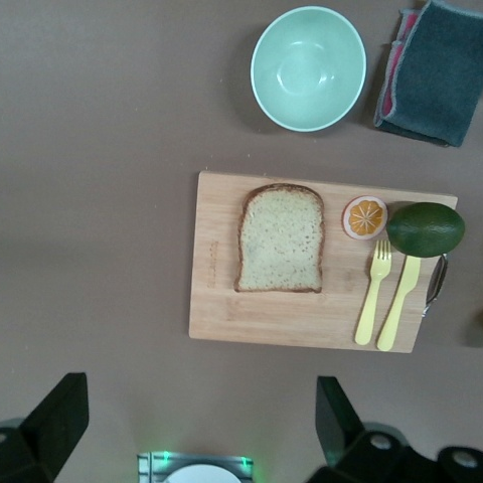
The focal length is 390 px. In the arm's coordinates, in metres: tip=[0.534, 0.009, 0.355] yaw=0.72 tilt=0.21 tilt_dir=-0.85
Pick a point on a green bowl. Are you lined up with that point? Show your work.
Green bowl: at (307, 62)
Spot straight below the gripper: (218, 203)
Offset right in the image ≈ 0.101 m
Offset up in the image ≈ 0.161 m
Image right, in the arm's axes = (cos(yaw), sin(yaw)) = (cos(0.72), sin(0.72)) = (0.752, 0.659)
Image up, in the arm's axes = (-sin(yaw), cos(yaw)) = (-0.659, 0.752)
Move = offset right * image right + offset up * image up = 0.101 * (0.752, 0.659) + 0.161 * (-0.659, 0.752) = (-0.030, 0.188) m
New position = tip + move = (0.534, 0.009) + (-0.030, 0.188) = (0.504, 0.197) m
Length of the move = sqrt((-0.030)^2 + 0.188^2) = 0.190 m
Lined up (within 0.02 m)? 0.190 >= 0.02, so no
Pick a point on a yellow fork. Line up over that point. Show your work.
Yellow fork: at (381, 264)
Spot straight below the gripper: (218, 203)
Offset right in the image ≈ 0.212 m
Offset up in the image ≈ -0.081 m
Image right, in the arm's axes = (cos(yaw), sin(yaw)) = (cos(0.72), sin(0.72)) = (0.752, 0.659)
Image up, in the arm's axes = (-sin(yaw), cos(yaw)) = (-0.659, 0.752)
Move = offset right * image right + offset up * image up = 0.212 * (0.752, 0.659) + (-0.081) * (-0.659, 0.752) = (0.213, 0.079) m
New position = tip + move = (0.534, 0.009) + (0.213, 0.079) = (0.747, 0.088) m
Length of the move = sqrt(0.213^2 + 0.079^2) = 0.227 m
Lined up before the move (within 0.02 m)? 0.227 >= 0.02, so no
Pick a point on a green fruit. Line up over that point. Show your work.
Green fruit: at (424, 230)
Spot straight below the gripper: (218, 203)
Offset right in the image ≈ 0.234 m
Offset up in the image ≈ -0.021 m
Image right, in the arm's axes = (cos(yaw), sin(yaw)) = (cos(0.72), sin(0.72)) = (0.752, 0.659)
Image up, in the arm's axes = (-sin(yaw), cos(yaw)) = (-0.659, 0.752)
Move = offset right * image right + offset up * image up = 0.234 * (0.752, 0.659) + (-0.021) * (-0.659, 0.752) = (0.190, 0.138) m
New position = tip + move = (0.534, 0.009) + (0.190, 0.138) = (0.724, 0.147) m
Length of the move = sqrt(0.190^2 + 0.138^2) = 0.235 m
Lined up before the move (within 0.02 m)? 0.235 >= 0.02, so no
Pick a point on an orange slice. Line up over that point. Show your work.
Orange slice: at (365, 211)
Spot straight below the gripper: (218, 203)
Offset right in the image ≈ 0.185 m
Offset up in the image ≈ -0.012 m
Image right, in the arm's axes = (cos(yaw), sin(yaw)) = (cos(0.72), sin(0.72)) = (0.752, 0.659)
Image up, in the arm's axes = (-sin(yaw), cos(yaw)) = (-0.659, 0.752)
Move = offset right * image right + offset up * image up = 0.185 * (0.752, 0.659) + (-0.012) * (-0.659, 0.752) = (0.147, 0.113) m
New position = tip + move = (0.534, 0.009) + (0.147, 0.113) = (0.681, 0.122) m
Length of the move = sqrt(0.147^2 + 0.113^2) = 0.185 m
Lined up before the move (within 0.02 m)? 0.185 >= 0.02, so no
